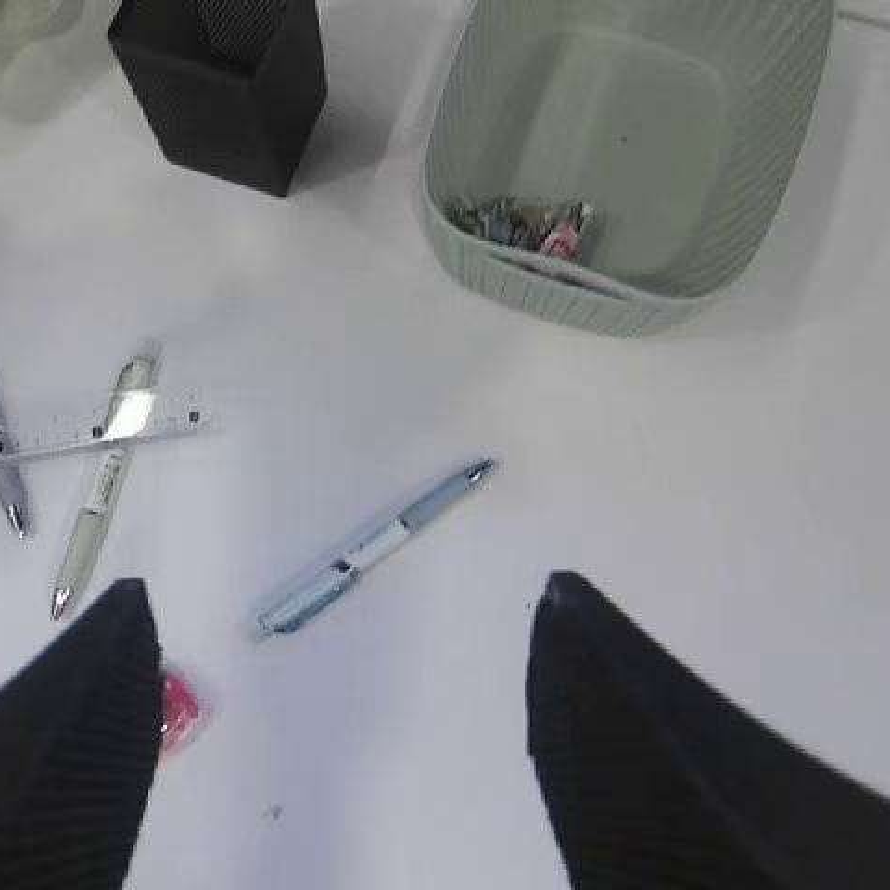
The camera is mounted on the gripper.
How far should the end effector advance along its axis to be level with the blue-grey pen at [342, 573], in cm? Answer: 26.3
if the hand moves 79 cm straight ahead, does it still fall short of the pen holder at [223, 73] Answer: no
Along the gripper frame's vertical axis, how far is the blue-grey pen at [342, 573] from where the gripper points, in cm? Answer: 17.8 down
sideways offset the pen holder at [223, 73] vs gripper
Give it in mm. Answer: 44 to the left
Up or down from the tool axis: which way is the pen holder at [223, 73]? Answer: up
